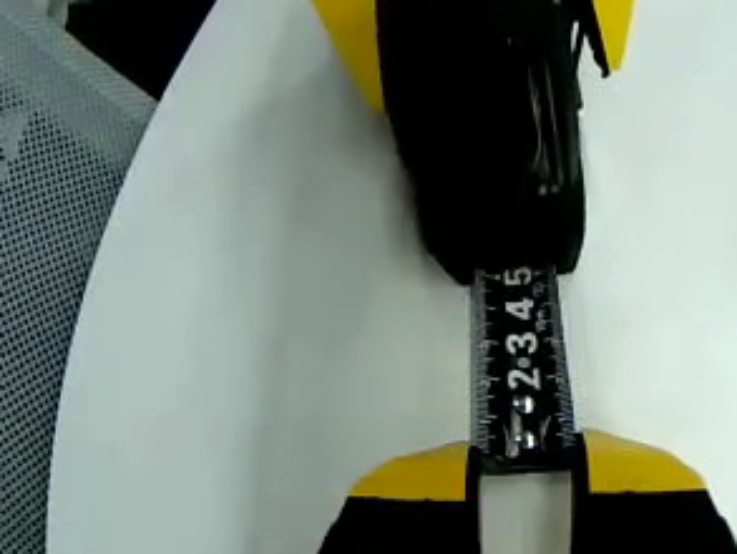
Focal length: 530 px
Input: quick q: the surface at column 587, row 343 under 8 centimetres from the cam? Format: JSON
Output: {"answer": false}
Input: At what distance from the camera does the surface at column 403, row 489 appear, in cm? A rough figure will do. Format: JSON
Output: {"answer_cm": 9}
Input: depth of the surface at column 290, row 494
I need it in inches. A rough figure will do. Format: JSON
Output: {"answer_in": 6}
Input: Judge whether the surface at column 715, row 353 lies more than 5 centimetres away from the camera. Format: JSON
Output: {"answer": true}
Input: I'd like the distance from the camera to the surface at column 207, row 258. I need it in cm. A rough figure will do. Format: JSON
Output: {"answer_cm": 20}
